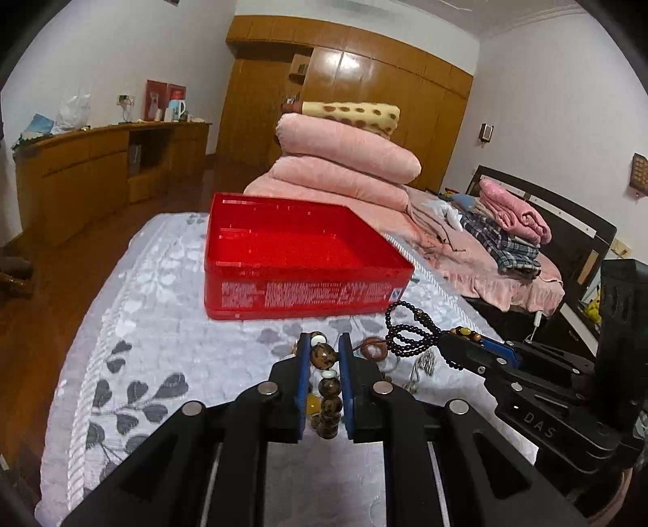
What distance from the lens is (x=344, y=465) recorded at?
0.472ft

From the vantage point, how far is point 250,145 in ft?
11.160

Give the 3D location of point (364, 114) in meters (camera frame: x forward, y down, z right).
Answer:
(0.913, -0.704, 0.175)

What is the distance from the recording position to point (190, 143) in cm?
199.9

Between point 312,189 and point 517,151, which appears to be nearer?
point 312,189

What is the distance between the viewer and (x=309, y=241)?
0.454m

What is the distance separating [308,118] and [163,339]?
1.015 metres

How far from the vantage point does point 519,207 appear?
867 millimetres

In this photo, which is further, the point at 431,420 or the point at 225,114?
the point at 225,114

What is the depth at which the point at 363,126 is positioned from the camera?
0.947 metres

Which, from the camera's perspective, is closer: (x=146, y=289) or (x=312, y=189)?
(x=146, y=289)

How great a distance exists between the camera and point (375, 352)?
253 millimetres

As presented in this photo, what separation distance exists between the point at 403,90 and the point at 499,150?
1546 millimetres

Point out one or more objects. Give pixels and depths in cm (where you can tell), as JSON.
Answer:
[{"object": "brown ring pendant", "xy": [373, 351]}, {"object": "brown bead bracelet", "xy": [324, 357]}, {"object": "empty red tin", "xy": [300, 260]}, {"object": "grey leaf-patterned bedspread", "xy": [162, 324], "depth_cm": 20.7}]

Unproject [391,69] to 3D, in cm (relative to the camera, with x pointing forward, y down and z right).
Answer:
(241.0, -280.6, 91.5)

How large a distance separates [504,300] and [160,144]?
2762 mm

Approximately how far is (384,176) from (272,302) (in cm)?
95.0

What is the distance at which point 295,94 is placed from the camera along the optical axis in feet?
9.356
